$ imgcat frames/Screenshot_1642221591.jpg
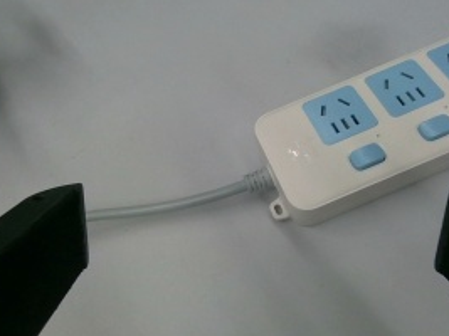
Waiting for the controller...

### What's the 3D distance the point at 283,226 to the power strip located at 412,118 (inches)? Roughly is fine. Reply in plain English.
~4 inches

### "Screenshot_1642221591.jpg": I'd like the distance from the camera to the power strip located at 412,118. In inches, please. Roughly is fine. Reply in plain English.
8 inches from the camera.

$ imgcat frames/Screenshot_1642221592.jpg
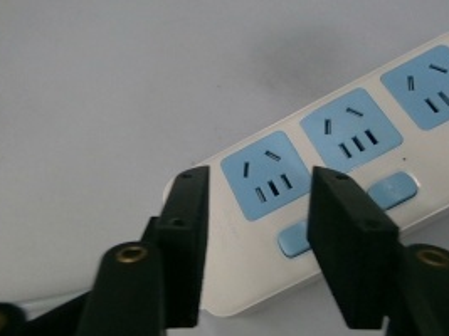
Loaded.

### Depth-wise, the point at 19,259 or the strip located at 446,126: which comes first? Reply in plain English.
That's the strip located at 446,126.

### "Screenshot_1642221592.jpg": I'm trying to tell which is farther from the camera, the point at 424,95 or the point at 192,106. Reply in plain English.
Looks like the point at 192,106.

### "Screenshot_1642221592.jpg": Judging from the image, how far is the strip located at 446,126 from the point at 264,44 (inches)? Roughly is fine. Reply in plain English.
Somewhere around 5 inches.

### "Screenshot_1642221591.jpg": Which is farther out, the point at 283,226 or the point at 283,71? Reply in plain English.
I'd go with the point at 283,71.

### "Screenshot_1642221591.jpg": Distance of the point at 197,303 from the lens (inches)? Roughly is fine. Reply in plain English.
Its depth is about 8 inches.

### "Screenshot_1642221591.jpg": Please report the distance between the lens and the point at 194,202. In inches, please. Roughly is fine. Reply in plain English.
Its depth is about 9 inches.

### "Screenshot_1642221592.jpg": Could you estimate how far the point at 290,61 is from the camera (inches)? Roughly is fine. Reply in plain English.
Maybe 9 inches.

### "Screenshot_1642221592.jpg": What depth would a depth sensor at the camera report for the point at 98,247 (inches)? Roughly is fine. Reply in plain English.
That's 8 inches.

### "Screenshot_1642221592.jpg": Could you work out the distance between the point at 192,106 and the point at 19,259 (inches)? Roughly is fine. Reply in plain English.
roughly 6 inches

